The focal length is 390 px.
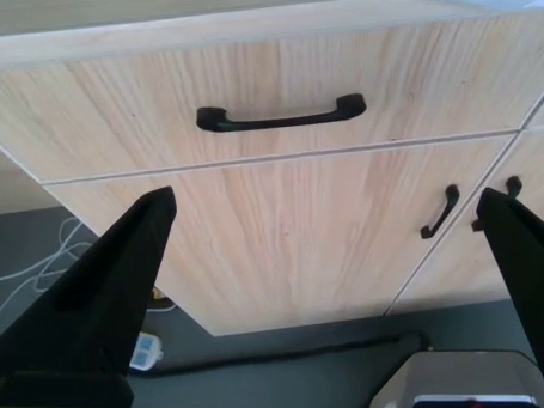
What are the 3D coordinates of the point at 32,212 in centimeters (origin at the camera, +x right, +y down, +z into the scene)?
(-68.4, 2.4, 119.0)

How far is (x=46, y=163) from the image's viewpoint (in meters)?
0.34

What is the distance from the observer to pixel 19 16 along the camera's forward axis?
233 millimetres

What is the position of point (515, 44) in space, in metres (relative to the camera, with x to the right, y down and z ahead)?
(0.175, -0.114, 0.272)

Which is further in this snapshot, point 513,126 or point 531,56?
point 513,126

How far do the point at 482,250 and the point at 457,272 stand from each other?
10.9cm

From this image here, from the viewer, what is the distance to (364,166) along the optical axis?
1.268ft

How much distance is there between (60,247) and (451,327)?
3.513 feet

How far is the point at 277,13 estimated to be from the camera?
234 millimetres

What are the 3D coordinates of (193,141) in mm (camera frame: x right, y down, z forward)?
(-63, -51, 331)

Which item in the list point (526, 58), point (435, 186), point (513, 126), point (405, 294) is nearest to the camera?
point (526, 58)

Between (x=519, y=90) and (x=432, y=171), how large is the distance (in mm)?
117

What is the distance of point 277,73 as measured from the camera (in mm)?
277

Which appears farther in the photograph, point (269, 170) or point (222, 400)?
point (222, 400)

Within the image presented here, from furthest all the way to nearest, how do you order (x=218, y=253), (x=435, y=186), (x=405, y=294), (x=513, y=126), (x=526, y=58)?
1. (x=405, y=294)
2. (x=218, y=253)
3. (x=435, y=186)
4. (x=513, y=126)
5. (x=526, y=58)

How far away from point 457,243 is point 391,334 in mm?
468

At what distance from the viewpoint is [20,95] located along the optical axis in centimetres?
27.2

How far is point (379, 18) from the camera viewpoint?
0.24 meters

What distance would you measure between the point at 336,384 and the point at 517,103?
0.80m

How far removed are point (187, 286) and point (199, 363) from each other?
436mm

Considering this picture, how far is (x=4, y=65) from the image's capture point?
0.25m

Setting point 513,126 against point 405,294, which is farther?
point 405,294

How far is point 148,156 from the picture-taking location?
1.121ft
